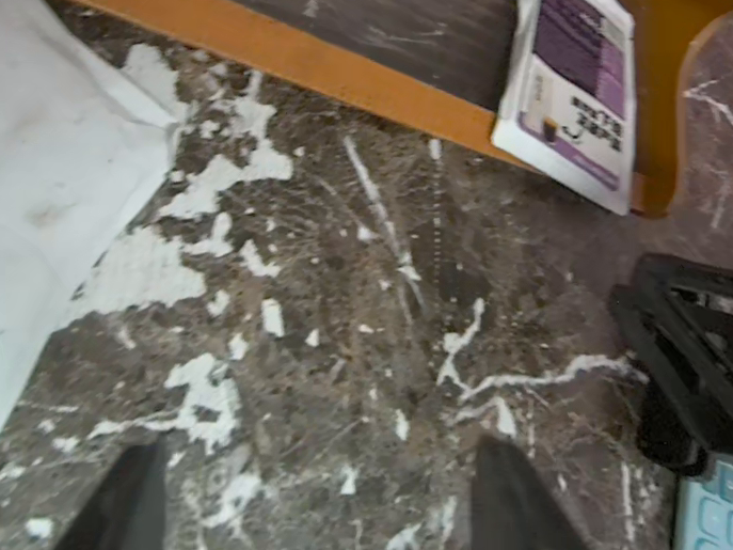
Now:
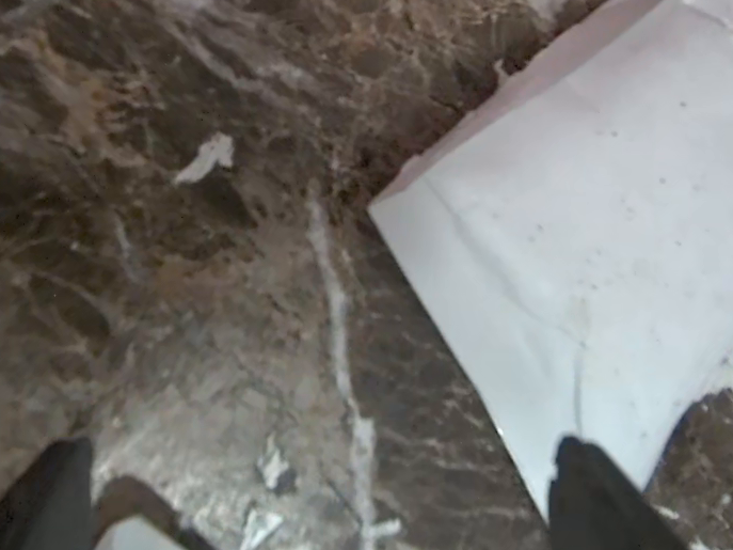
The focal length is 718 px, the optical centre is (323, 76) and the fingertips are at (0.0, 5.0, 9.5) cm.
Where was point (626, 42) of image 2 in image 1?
out of view
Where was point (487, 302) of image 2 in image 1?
out of view
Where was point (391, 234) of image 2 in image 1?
out of view
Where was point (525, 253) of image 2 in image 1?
out of view
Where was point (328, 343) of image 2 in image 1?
out of view
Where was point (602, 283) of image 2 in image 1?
out of view
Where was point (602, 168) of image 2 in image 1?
out of view
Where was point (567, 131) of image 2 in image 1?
out of view
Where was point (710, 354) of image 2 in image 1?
[26, 292]
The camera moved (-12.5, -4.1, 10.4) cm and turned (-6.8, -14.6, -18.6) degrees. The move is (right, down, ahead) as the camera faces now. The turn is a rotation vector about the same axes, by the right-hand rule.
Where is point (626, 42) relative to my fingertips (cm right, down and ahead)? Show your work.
Same point in image 1: out of view, so can't triangulate
Depth ≈ 13.3 cm
Right of the camera = (x - centre x) * depth / focal length = (626 - 323) * 13.3 / 718 = 5.6 cm
Down from the camera = (y - centre y) * depth / focal length = (42 - 76) * 13.3 / 718 = -0.6 cm
From the fingertips = (right, down, depth) - fingertips = (5.6, -0.6, 13.3) - (0.0, 5.0, 9.5) = (5.6, -5.6, 3.8) cm
Is that point where the fingertips would close? no
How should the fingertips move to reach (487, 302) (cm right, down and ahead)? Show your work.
Same point in image 1: out of view, so can't triangulate
Depth ≈ 12.8 cm
Right of the camera ≈ 2.9 cm
Down from the camera ≈ 3.8 cm
From the fingertips = (right, down, depth) - fingertips = (2.9, 3.8, 12.8) - (0.0, 5.0, 9.5) = (2.9, -1.2, 3.3) cm
Is that point where the fingertips would close? no
